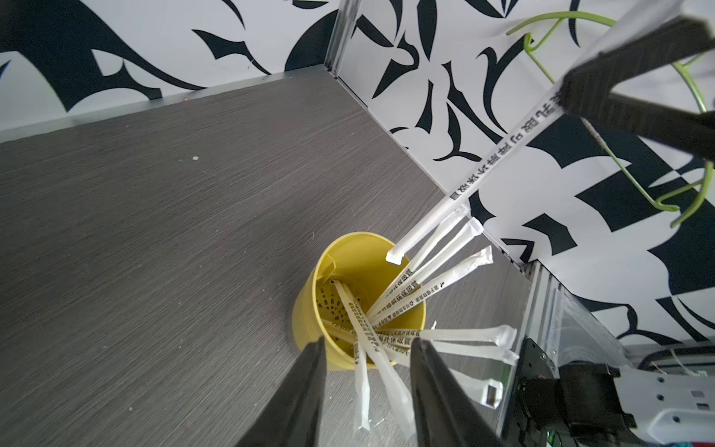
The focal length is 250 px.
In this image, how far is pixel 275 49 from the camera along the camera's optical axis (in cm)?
53.1

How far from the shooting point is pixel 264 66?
1.771 ft

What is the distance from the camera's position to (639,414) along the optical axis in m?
0.287

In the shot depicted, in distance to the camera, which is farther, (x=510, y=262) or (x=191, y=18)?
(x=510, y=262)

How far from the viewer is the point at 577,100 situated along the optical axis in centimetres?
10.5

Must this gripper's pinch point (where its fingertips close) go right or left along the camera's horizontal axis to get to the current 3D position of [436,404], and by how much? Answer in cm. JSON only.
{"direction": "right", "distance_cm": 1.8}

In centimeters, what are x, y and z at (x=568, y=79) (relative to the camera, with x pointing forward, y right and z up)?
(10.5, 8.6, 5.3)

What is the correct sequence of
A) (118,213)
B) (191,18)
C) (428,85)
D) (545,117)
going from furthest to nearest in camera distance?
(428,85) → (191,18) → (118,213) → (545,117)

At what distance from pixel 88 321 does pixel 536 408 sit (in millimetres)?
595

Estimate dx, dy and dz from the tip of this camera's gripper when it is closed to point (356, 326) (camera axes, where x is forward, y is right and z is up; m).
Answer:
(0.139, -0.008, -0.048)

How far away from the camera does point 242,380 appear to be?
282 millimetres

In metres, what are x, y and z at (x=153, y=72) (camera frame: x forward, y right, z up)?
(0.391, -0.331, 0.208)

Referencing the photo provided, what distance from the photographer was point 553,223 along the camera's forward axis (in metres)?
0.570

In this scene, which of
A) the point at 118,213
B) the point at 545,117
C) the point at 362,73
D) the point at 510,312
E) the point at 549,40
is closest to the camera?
the point at 545,117

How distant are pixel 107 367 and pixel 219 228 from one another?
0.555ft

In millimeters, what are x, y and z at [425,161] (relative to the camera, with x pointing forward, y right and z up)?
(682, 165, 136)

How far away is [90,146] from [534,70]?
71.0 centimetres

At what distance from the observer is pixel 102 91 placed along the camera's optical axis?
35.7 centimetres

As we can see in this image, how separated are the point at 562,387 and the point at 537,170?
37.9 centimetres

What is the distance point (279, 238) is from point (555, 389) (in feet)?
1.532

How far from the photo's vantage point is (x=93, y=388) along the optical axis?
234mm

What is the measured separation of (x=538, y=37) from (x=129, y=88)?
0.673m

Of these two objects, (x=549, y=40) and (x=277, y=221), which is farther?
(x=549, y=40)

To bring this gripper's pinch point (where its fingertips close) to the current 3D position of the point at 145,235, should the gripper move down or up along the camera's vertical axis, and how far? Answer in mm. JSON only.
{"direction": "up", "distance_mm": 26}

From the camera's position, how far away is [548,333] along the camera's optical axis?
1.717 ft

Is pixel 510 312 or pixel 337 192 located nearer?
pixel 337 192

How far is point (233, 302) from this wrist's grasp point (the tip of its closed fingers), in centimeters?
28.1
